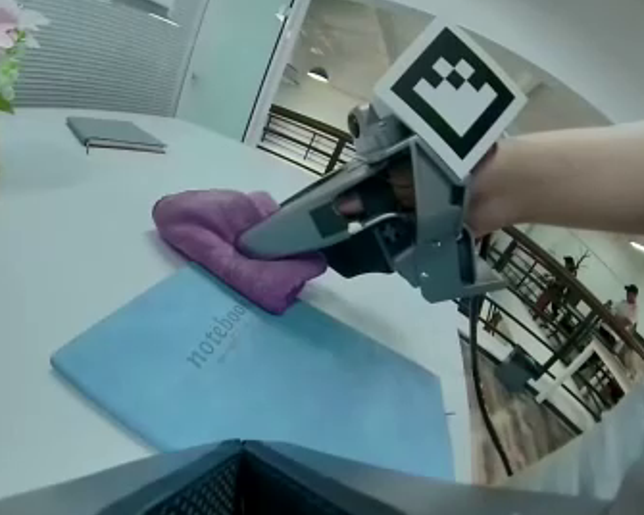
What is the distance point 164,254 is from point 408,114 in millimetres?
192

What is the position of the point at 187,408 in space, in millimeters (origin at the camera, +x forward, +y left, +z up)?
(104, 55, -65)

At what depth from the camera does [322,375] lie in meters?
0.165

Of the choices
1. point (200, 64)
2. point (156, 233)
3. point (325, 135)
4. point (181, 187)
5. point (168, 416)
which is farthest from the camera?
point (325, 135)

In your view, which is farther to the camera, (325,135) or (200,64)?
(325,135)

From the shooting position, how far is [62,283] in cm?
12.9

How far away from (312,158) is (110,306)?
281.6 cm

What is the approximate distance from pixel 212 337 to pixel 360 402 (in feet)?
0.312

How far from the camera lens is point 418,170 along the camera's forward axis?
6.25 inches

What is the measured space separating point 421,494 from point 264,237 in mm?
162

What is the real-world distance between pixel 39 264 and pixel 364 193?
0.214 metres

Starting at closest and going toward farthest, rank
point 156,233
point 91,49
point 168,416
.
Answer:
point 168,416, point 156,233, point 91,49

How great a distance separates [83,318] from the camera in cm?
11.8

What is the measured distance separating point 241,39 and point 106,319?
2519mm

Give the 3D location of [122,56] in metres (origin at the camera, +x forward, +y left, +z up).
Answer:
(1.081, 0.902, 1.048)

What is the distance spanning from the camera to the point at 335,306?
260 mm

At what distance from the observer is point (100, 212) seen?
8.53 inches

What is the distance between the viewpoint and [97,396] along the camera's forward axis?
0.085 m

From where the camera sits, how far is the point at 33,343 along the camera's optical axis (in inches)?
3.50

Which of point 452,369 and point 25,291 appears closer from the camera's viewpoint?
point 25,291

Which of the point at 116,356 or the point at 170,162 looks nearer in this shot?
the point at 116,356

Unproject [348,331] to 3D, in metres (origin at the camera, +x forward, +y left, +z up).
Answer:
(0.219, -0.022, -0.055)

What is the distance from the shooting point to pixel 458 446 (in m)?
0.176
